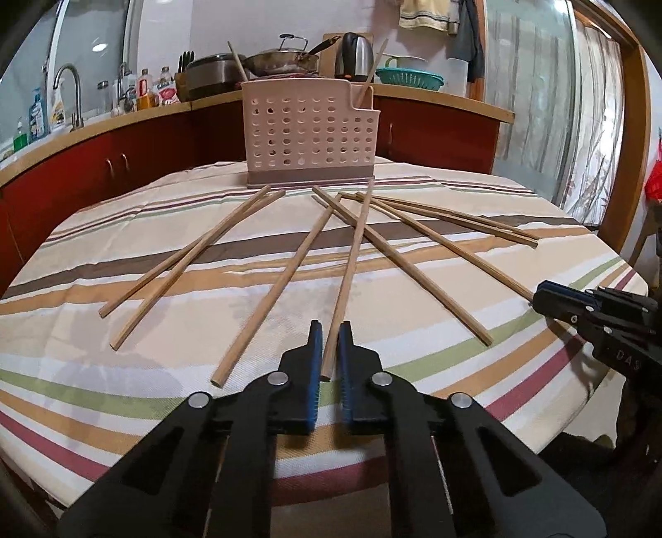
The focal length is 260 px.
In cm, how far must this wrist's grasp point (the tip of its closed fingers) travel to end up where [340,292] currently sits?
3.4

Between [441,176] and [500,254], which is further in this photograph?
[441,176]

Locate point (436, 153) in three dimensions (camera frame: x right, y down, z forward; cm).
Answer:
(31.6, -34.3, 66.9)

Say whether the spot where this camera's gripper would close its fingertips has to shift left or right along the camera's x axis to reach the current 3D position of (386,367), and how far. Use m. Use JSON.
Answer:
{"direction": "right", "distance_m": 0.027}

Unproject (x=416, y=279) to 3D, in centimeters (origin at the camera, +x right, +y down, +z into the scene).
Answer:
(6.0, 0.8, 17.5)

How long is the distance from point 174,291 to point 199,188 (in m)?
0.24

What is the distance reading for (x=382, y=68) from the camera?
2.536 feet

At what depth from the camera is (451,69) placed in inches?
29.01

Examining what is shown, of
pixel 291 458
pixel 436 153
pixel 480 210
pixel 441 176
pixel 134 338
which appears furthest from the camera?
pixel 436 153

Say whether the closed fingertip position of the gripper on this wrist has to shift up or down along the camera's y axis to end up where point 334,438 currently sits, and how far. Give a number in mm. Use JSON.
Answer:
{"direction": "down", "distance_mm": 35}

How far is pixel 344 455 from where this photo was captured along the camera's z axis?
0.08m

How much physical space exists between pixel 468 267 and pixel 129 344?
25.2 cm

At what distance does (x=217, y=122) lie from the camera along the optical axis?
0.78 metres

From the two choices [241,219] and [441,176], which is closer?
[241,219]

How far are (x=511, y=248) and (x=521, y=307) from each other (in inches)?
3.83

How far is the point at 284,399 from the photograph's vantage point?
0.226 feet

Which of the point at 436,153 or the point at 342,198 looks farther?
the point at 436,153

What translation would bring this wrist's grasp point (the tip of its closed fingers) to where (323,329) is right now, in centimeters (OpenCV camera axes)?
(-0.4, -0.1, 0.6)

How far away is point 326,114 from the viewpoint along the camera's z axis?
283 millimetres

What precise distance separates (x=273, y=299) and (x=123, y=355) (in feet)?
0.34

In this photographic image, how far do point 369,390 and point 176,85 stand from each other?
4.747 feet

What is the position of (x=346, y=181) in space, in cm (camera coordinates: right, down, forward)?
(2.0, -12.0, 34.3)

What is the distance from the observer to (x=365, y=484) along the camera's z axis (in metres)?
0.07

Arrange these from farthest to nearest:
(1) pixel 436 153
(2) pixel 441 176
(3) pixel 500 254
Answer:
(1) pixel 436 153 → (2) pixel 441 176 → (3) pixel 500 254

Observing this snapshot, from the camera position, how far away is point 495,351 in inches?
4.75

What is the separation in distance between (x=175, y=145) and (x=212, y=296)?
2.994 ft

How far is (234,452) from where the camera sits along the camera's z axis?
0.146 feet
